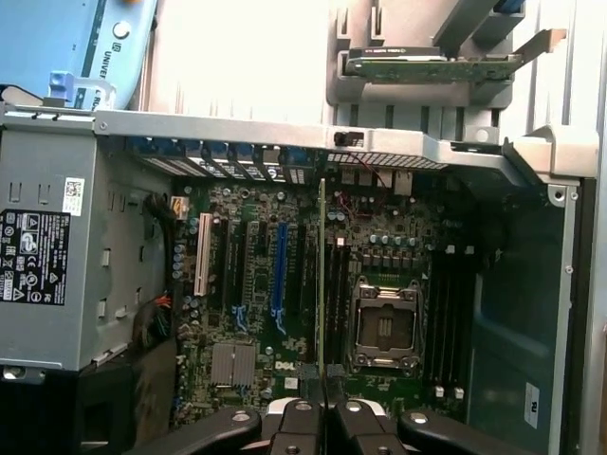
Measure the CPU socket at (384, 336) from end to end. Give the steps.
True size ≈ 8.4 cm
Opposite edges: (384, 287), (384, 367)
Size in pixels = 367 - 287 = 80 px
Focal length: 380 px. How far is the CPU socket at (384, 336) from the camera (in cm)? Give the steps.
Depth = focal length · true size / size in pixels = 380 · 8.4 / 80 = 39.9 cm
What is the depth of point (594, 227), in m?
0.248
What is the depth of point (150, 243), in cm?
35.8
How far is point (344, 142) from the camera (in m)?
0.250
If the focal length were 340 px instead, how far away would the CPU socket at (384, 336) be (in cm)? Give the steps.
Depth = focal length · true size / size in pixels = 340 · 8.4 / 80 = 35.7 cm
